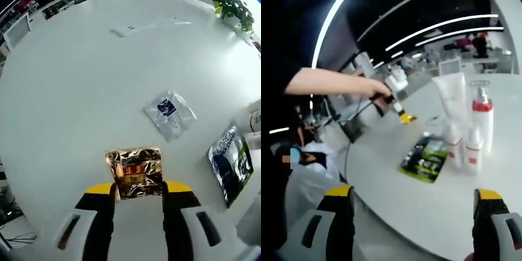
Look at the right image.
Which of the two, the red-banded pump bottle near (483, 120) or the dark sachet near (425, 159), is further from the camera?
the dark sachet
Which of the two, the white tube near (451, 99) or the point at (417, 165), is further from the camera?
the point at (417, 165)
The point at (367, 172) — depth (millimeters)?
356 millimeters
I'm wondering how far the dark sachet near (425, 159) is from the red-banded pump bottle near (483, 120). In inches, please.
6.8 inches
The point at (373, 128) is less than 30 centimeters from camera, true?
nope
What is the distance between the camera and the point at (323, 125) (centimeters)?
140.0 centimeters
